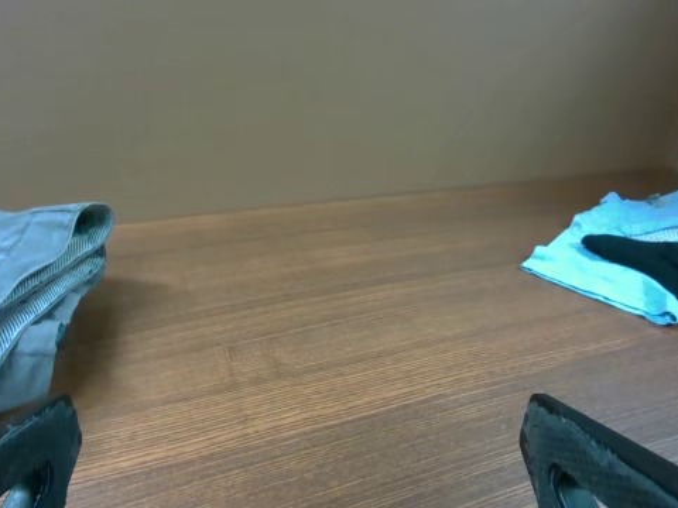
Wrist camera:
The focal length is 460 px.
1. Is it the plain wall at (304, 99) or the spot at (151, 422) that's farther from the camera? (Use 'NOT_FOUND' if it's out of view.)
plain wall at (304, 99)
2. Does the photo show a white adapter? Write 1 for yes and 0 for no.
0
3. Need depth of the spot at (146, 59) from the camera. Answer in cm. Roughly is fine.
50
4. Compute the depth of the spot at (520, 463) in camera coordinates. Answer in cm. Roughly is fine.
30
